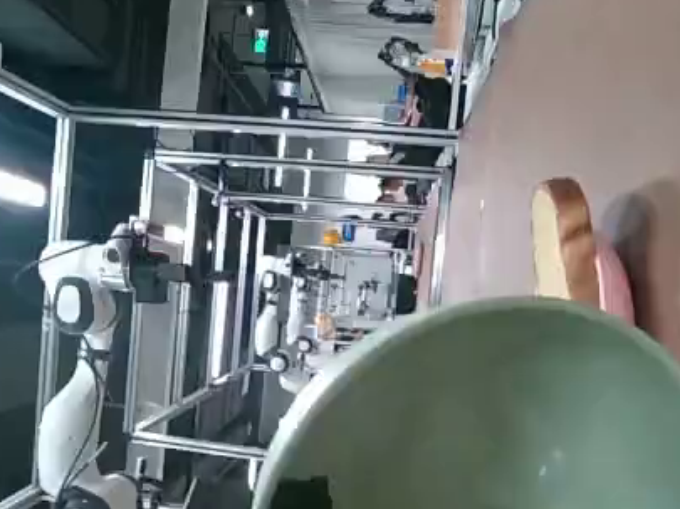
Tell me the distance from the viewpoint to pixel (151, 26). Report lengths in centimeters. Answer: I'd say 493 centimeters.
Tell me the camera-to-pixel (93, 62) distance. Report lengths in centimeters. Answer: Somewhere near 426 centimeters.
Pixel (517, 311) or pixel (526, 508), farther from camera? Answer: Pixel (526, 508) is further away.
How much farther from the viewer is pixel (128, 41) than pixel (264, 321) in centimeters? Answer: 108 centimeters.
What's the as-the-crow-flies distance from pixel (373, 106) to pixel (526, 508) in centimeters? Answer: That's roughly 606 centimeters.
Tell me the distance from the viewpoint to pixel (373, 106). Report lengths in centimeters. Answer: Roughly 607 centimeters from the viewpoint.
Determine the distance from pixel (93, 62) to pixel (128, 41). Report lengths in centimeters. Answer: Around 43 centimeters, point to point.
